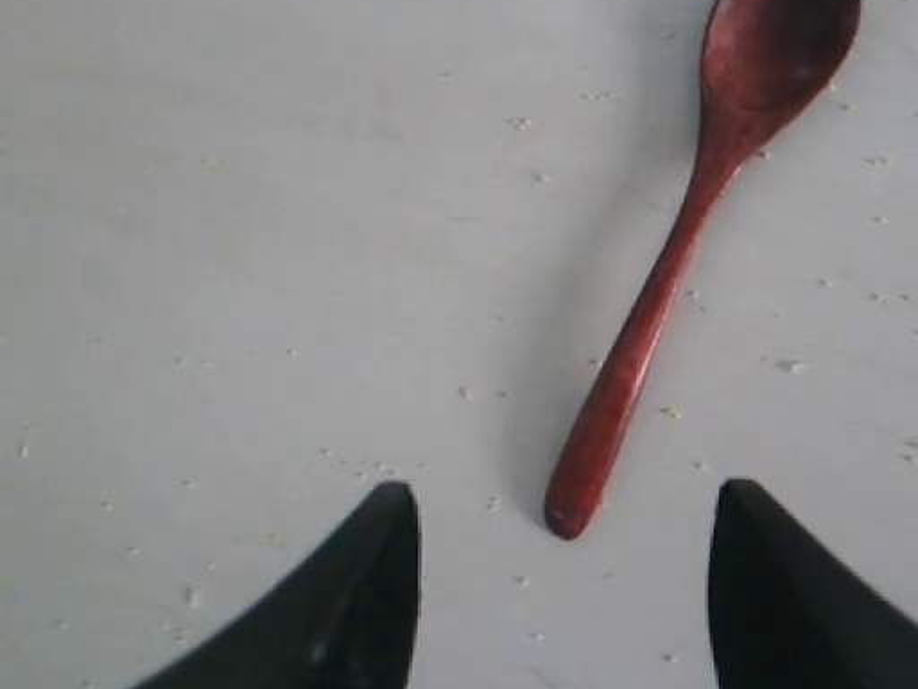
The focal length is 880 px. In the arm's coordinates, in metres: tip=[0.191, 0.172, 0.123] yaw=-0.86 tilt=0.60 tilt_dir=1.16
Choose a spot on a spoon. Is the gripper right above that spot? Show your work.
Spoon: pixel (782, 18)
Spot straight below the gripper: (690, 507)
Error right in the picture ≈ 0.028 m
Error up in the picture ≈ 0.142 m
Picture right, in the arm's axes = (cos(yaw), sin(yaw)) = (cos(-0.86), sin(-0.86)) = (0.652, -0.758)
Picture up, in the arm's axes = (-sin(yaw), cos(yaw)) = (0.758, 0.652)
Move = error right × picture right + error up × picture up = 0.028 × (0.652, -0.758) + 0.142 × (0.758, 0.652) = (0.126, 0.071) m
Goal = tip + move = (0.191, 0.172) + (0.126, 0.071) = (0.317, 0.243) m
Distance to move = √(0.126² + 0.071²) = 0.145 m
Lined up (within 0.02 m)? 0.145 ≥ 0.02, so no
